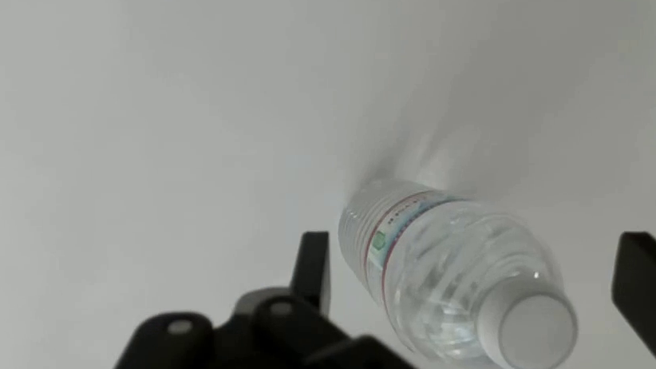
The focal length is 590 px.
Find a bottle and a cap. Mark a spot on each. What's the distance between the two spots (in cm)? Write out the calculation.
Bottle: pixel (452, 265), depth ≈ 19.0 cm
Cap: pixel (527, 325), depth ≈ 15.8 cm
Offset across the image ≈ 1.9 cm
Depth offset = 19.0 - 15.8 = 3.2 cm
Straight-line distance = √(offset across the image² + depth offset²) = √(1.9² + 3.2²) = 3.7 cm
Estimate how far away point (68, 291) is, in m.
0.33
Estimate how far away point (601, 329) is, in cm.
38.8
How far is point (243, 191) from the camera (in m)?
0.34
